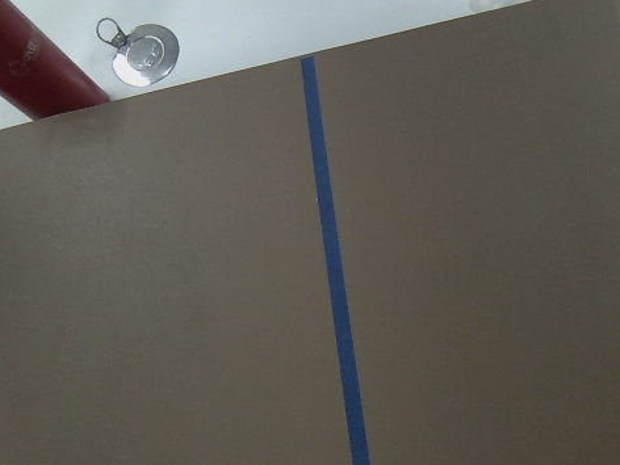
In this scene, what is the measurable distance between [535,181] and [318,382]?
0.183 m

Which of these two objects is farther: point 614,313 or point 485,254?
point 485,254

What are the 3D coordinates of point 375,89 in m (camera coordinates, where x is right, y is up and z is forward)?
(0.045, 0.098, 0.423)

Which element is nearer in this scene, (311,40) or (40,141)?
(40,141)

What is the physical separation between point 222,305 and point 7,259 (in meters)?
0.173

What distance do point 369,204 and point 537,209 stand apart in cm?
10.4

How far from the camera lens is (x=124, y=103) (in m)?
0.471

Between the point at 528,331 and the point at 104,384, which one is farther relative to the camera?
the point at 104,384

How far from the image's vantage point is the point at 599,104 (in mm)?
381

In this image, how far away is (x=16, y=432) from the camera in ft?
1.331

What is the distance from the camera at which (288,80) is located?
0.443 metres

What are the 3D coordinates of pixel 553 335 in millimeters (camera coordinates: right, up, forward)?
(140, -59, 343)

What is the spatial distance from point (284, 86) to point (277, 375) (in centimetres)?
20.4

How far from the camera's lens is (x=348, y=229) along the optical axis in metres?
0.395

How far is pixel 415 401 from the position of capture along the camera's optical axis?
13.78 inches

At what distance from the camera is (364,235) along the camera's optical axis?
39.1 centimetres

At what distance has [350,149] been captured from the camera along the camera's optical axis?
1.357ft

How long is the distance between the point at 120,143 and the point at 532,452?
0.348 m

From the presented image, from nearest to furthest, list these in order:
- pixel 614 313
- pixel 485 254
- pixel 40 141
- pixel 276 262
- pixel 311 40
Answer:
pixel 614 313 < pixel 485 254 < pixel 276 262 < pixel 40 141 < pixel 311 40

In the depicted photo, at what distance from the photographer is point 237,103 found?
44.7cm

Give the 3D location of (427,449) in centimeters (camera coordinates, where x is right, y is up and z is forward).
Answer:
(6.7, -12.4, 34.0)

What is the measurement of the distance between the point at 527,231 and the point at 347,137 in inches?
5.28

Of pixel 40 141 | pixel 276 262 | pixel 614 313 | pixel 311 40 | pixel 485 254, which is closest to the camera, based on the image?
pixel 614 313
